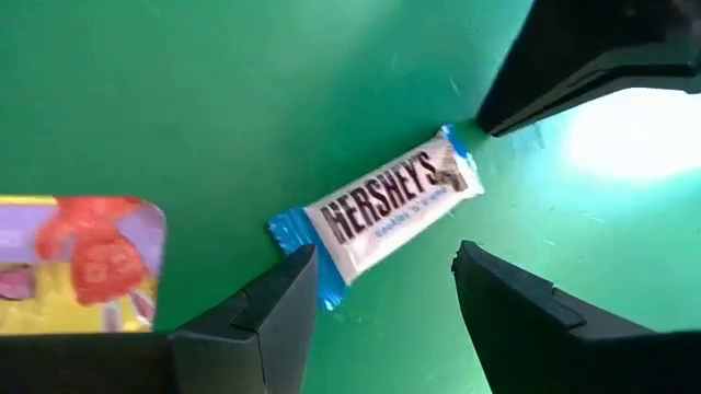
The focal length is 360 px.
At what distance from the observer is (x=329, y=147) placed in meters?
0.13

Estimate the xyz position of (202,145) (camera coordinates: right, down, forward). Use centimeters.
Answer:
(-4.7, -1.6, 10.7)

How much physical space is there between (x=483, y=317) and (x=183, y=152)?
0.09m

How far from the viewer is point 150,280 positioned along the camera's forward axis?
3.69 inches

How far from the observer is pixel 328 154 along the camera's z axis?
12.8 cm

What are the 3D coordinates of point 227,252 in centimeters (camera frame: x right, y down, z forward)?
(-3.9, 1.6, 10.7)

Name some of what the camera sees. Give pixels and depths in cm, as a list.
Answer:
- yellow packet [76,263]: 8.4 cm

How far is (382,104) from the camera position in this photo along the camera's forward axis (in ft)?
0.47

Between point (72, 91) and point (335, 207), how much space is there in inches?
3.14

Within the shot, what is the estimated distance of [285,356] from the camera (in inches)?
2.80

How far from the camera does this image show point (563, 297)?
2.78 inches

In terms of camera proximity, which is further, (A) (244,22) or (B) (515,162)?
(B) (515,162)

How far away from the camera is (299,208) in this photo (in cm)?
11.8

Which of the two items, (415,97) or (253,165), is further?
(415,97)

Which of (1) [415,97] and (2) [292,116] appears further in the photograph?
(1) [415,97]

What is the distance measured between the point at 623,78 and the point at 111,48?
176 mm

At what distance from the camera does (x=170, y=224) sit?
100 mm
